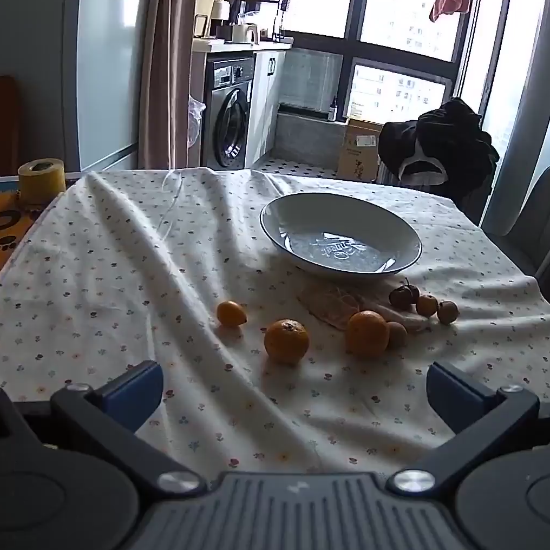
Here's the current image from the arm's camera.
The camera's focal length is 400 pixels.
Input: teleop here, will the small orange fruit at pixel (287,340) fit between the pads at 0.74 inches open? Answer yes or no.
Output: No
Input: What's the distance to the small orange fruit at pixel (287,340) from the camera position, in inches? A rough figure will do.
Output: 13 inches
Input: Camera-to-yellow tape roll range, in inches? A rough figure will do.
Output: 20 inches
